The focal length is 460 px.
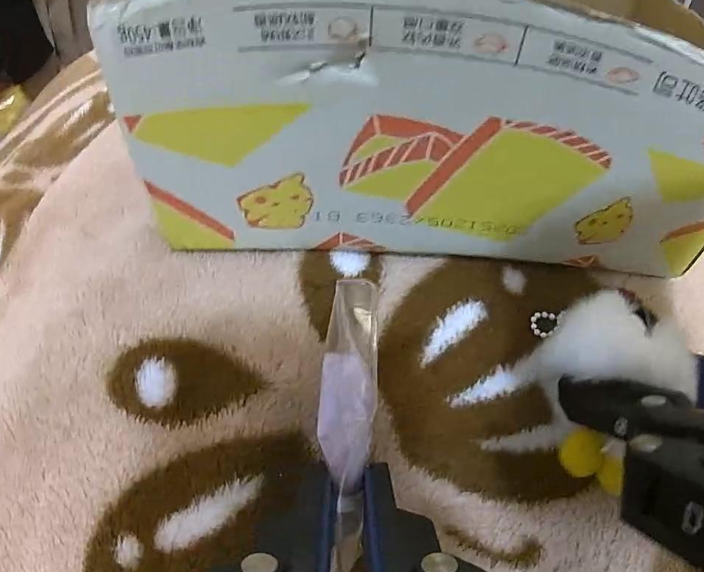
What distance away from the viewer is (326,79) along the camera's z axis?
122mm

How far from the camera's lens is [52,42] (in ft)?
2.267

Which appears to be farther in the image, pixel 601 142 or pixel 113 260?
pixel 113 260

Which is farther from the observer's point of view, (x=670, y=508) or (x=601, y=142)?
(x=601, y=142)

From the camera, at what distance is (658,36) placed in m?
0.095

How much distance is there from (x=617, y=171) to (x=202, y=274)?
0.165m

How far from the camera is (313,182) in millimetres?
155

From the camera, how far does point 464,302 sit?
0.183 meters

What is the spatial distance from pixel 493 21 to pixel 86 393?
18.5 centimetres

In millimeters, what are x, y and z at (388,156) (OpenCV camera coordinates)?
(12, -42, 145)

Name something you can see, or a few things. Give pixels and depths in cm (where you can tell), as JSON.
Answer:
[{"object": "clear bag", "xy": [349, 394]}, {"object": "cardboard box", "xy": [428, 142], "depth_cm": 14.0}, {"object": "penguin", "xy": [599, 349], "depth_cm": 12.0}]

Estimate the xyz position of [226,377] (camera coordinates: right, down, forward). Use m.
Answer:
(-0.045, 0.032, 0.158)

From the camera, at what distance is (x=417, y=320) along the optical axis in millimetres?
177

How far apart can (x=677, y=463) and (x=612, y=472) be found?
6.5cm

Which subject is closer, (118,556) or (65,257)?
(118,556)

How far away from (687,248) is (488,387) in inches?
4.67

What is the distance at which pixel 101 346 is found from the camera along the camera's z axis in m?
0.164

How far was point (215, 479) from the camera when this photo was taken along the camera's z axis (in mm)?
139
